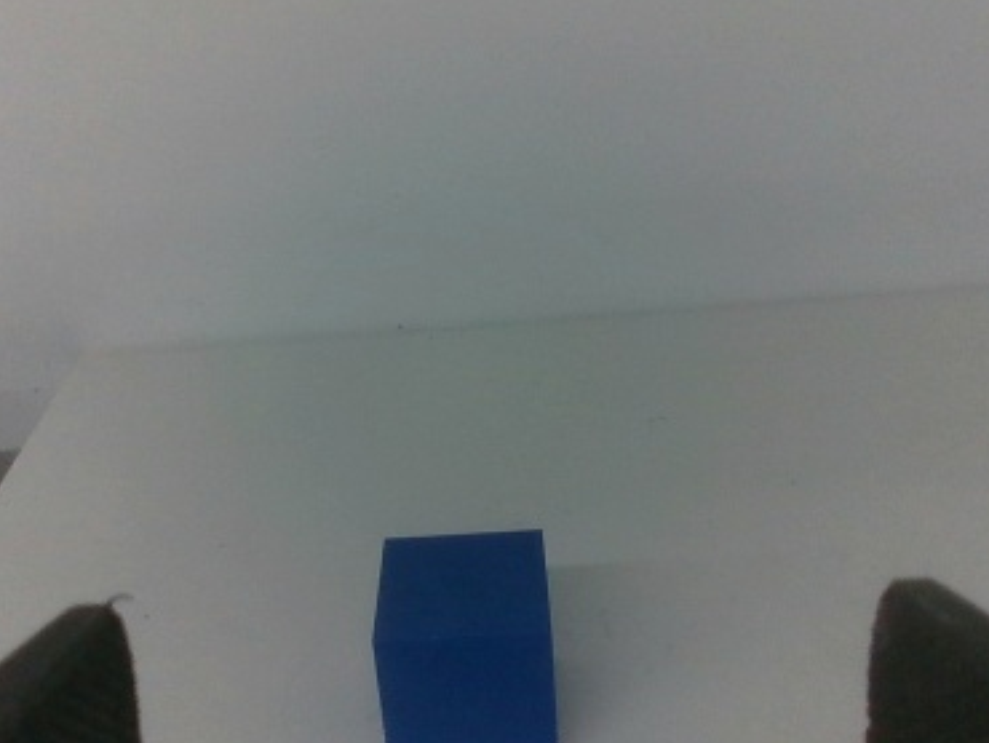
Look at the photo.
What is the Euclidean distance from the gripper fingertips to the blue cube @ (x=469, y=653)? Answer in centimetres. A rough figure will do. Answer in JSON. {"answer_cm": 22}
